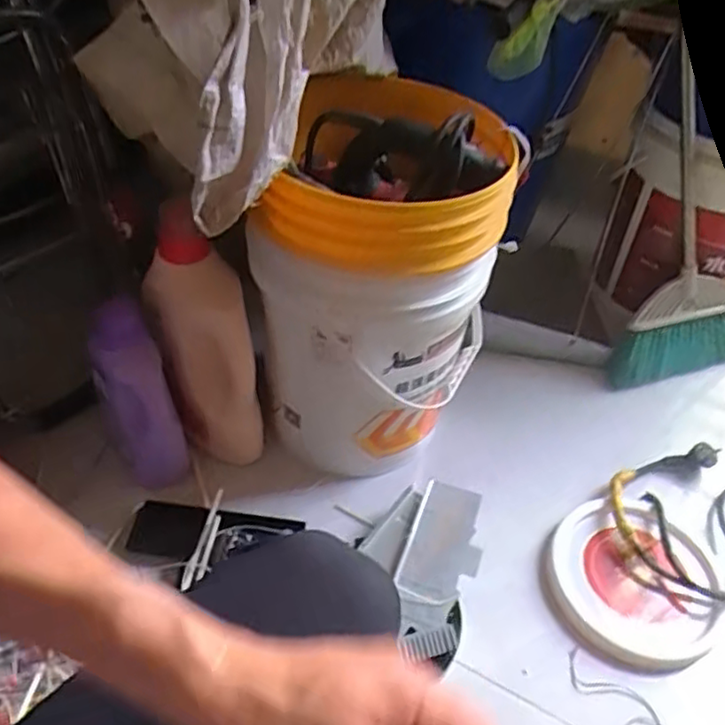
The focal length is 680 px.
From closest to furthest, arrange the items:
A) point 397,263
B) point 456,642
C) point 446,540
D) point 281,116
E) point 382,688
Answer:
point 382,688, point 281,116, point 397,263, point 456,642, point 446,540

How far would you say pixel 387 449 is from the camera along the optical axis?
37.79 inches

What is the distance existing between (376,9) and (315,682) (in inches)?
26.55

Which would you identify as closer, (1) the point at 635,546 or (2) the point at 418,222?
(2) the point at 418,222

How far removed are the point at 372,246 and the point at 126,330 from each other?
1.100 ft

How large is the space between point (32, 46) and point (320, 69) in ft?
1.220

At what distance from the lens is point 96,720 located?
1.216 feet

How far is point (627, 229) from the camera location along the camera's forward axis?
3.800 ft

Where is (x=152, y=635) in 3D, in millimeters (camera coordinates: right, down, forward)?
(-90, 117, 293)

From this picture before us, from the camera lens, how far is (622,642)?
847mm

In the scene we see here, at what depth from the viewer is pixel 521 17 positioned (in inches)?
33.37

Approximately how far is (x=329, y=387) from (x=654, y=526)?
494 mm

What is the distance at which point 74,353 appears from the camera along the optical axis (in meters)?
1.000

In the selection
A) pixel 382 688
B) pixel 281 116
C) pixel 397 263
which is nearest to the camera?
pixel 382 688

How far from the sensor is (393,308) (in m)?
0.743

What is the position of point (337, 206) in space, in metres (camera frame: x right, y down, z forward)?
(-0.024, -0.150, 0.659)

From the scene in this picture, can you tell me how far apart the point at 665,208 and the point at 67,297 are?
0.925m

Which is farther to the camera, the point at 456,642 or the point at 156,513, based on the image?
the point at 156,513

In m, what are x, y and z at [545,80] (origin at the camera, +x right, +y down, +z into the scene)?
(0.276, -0.426, 1.034)

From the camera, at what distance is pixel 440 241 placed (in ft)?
2.247

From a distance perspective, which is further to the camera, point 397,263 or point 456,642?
point 456,642

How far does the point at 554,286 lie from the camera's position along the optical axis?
1383 millimetres

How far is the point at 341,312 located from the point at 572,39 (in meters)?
0.554
